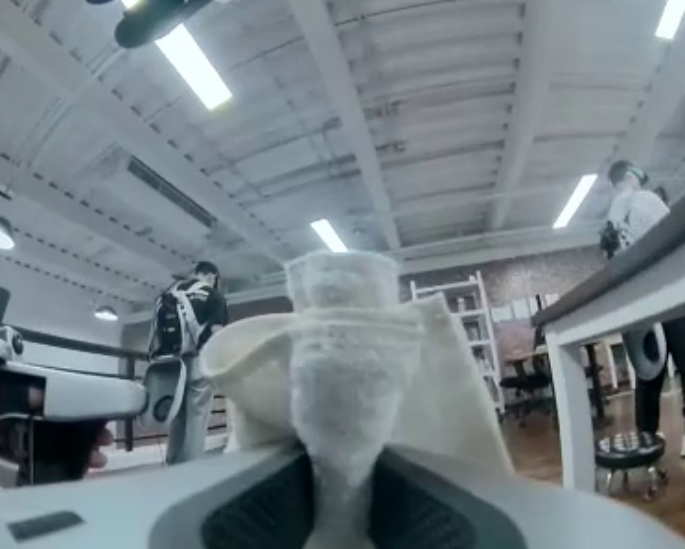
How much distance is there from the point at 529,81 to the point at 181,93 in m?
3.06

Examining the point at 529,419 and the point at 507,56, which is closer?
the point at 507,56

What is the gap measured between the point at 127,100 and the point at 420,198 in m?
3.67

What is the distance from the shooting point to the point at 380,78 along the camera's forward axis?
2.19 m

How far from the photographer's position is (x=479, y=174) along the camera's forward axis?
339.5 centimetres

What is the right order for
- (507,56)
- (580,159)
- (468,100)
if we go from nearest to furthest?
(507,56) → (468,100) → (580,159)

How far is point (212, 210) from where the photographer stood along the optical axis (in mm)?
3240

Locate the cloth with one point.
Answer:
[457,408]

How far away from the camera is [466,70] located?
208.8 centimetres

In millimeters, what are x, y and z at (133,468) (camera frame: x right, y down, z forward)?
(-1794, 1612, 1709)

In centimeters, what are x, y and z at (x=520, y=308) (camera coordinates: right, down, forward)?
(291.9, 52.6, 406.9)

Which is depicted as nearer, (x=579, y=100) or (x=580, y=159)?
(x=579, y=100)

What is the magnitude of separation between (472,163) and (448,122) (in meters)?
0.78

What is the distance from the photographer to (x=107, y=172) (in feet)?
8.04

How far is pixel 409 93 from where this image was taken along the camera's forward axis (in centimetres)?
233.5

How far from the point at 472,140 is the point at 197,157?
10.125 ft

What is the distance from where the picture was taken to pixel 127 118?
206.7cm

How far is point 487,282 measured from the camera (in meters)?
4.39
